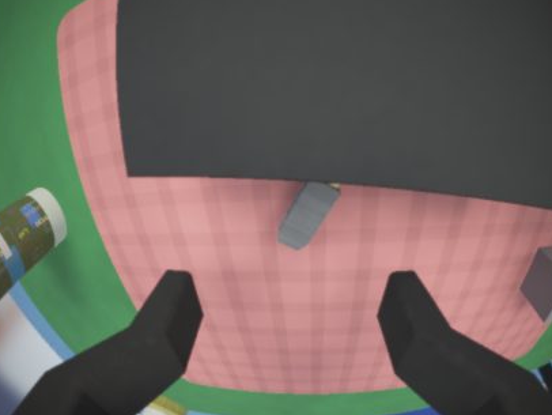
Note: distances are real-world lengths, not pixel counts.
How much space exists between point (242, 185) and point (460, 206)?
0.12 metres

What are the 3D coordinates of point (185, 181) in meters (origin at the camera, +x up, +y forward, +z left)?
(0.014, 0.131, 0.048)

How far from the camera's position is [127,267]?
0.543 ft

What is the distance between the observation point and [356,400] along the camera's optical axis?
224mm

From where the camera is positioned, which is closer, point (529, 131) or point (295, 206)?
point (529, 131)

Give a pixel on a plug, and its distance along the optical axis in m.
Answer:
[306, 214], 0.120 m

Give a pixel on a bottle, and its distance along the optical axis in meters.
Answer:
[12,257], 0.104 meters

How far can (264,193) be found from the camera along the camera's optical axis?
0.423ft

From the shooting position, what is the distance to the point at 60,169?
0.14 m

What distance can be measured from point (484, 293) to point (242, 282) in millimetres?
178

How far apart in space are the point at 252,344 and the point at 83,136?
0.631 ft

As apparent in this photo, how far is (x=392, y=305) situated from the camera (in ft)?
0.23

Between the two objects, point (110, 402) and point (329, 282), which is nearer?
point (110, 402)

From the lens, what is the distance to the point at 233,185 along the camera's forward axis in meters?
0.13

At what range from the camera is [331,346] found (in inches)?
6.97

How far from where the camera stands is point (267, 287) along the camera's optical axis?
0.512ft

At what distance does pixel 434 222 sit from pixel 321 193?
0.07 metres

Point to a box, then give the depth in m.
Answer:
(356,75), 0.046 m

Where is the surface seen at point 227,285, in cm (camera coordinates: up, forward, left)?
(-4.9, 15.9, 3.1)
